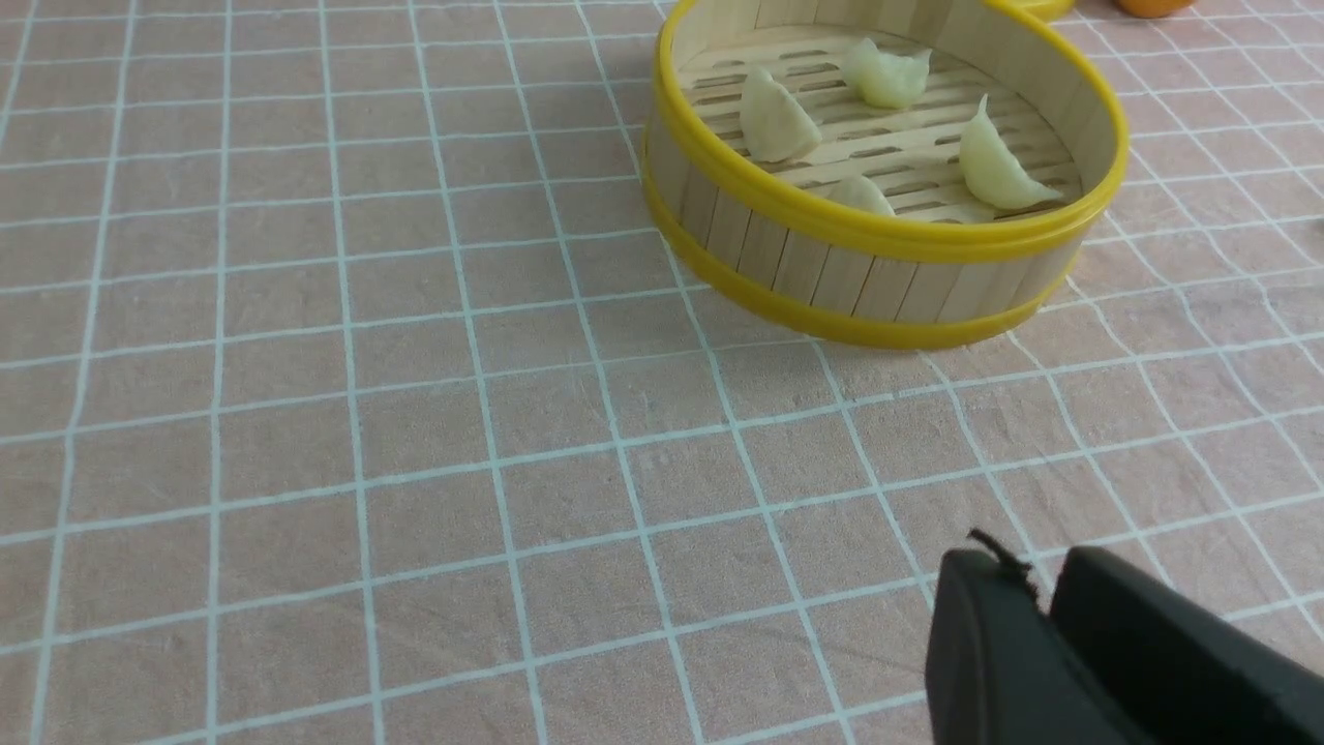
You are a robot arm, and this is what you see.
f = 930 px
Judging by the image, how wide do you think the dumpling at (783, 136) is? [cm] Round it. 3
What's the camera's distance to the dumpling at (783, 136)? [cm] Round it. 43
